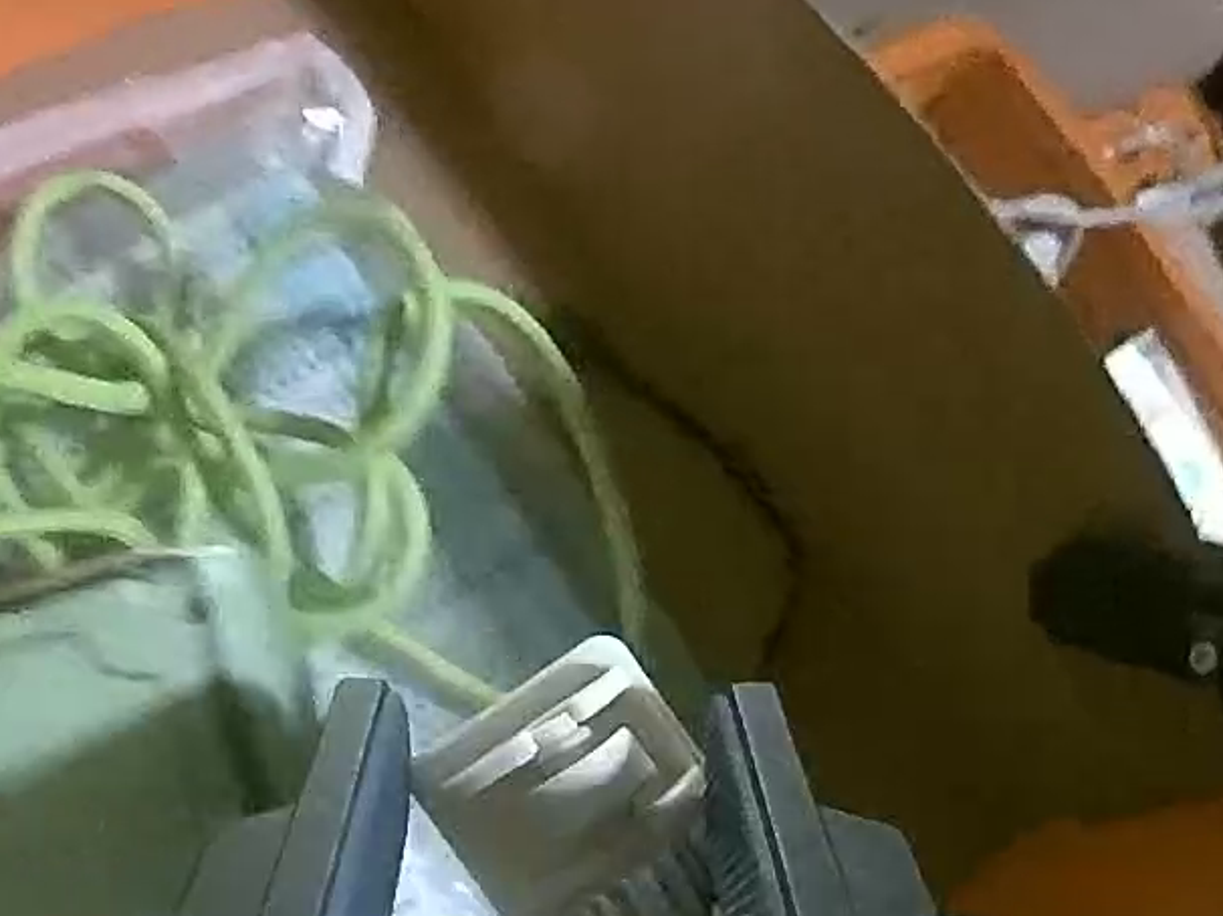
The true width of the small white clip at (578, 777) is 2.8 cm.
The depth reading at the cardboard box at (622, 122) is 27.4 cm.
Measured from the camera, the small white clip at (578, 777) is 12.8 cm away.
